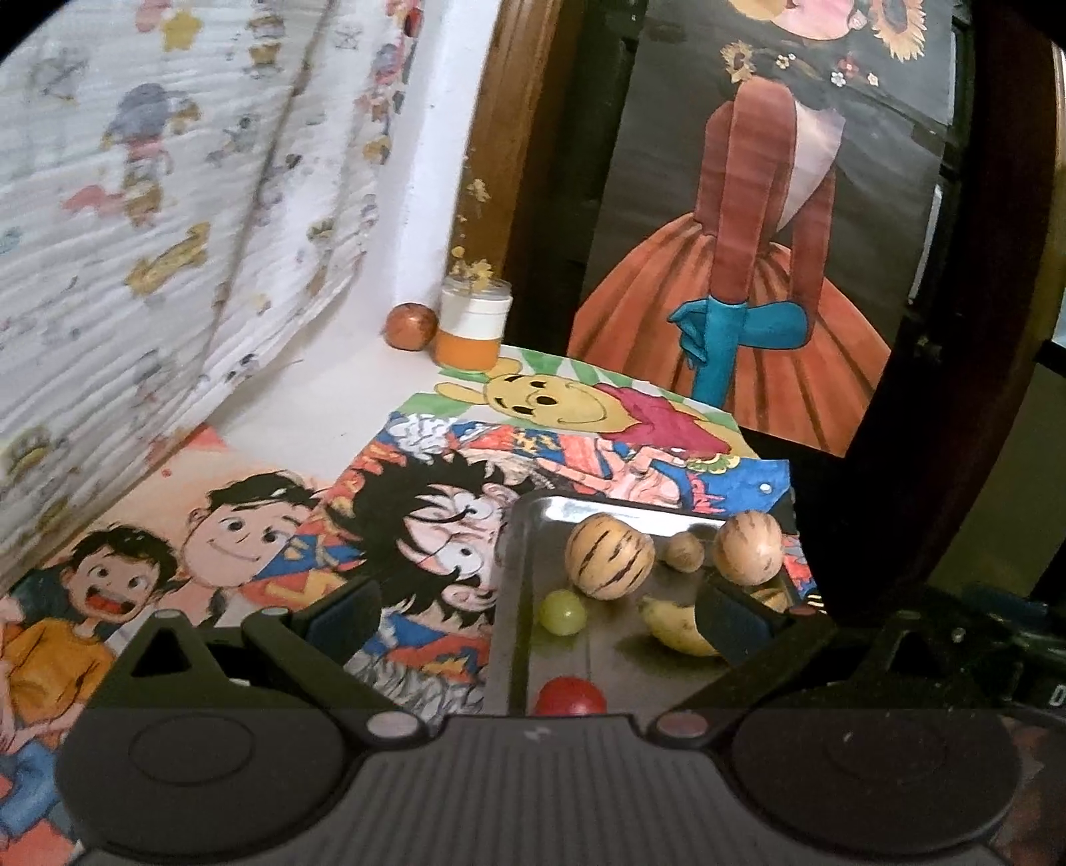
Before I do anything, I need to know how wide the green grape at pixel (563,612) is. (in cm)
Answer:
2.7 cm.
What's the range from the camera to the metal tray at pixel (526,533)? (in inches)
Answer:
12.9 in.
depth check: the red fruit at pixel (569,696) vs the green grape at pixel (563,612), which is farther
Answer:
The green grape.
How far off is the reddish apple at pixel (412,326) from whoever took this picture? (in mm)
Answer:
581 mm.
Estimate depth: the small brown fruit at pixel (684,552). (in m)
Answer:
0.318 m.
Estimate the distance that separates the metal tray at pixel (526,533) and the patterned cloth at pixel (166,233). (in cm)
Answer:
30.4 cm.
